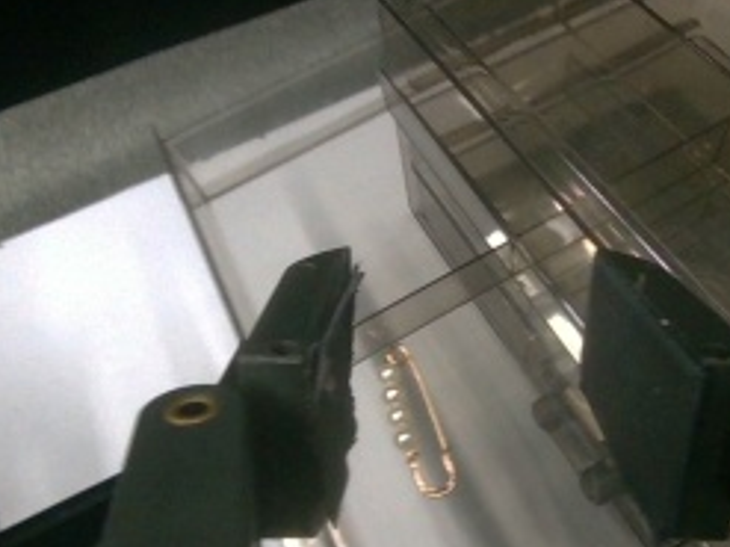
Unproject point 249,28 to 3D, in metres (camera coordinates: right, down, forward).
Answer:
(-0.229, -0.495, 1.305)

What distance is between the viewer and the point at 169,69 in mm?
1274

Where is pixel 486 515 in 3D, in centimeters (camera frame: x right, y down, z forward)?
(3.9, 7.8, 20.4)

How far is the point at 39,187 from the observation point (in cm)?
117.3

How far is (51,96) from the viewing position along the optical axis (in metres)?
1.276

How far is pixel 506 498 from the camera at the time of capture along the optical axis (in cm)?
20.6

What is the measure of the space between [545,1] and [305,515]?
0.171 m

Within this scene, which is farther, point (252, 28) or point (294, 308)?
point (252, 28)

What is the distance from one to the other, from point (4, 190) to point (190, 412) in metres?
1.283

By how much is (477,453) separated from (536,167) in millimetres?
111

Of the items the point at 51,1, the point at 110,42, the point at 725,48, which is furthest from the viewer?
the point at 110,42

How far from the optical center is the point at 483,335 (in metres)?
0.237

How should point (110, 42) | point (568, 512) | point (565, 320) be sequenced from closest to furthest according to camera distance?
1. point (565, 320)
2. point (568, 512)
3. point (110, 42)

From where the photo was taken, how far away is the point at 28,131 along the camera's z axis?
124.8 cm

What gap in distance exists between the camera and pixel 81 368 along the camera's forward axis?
0.258m

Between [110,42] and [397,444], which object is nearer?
[397,444]

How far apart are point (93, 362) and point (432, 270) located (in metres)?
0.138

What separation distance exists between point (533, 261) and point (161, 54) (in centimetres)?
130.6

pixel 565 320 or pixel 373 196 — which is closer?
pixel 565 320

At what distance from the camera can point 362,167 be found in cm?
28.9

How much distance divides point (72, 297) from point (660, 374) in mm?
255

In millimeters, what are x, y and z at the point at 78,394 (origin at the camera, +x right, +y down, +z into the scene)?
(-108, 46, 252)

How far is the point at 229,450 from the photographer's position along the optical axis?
0.063 metres
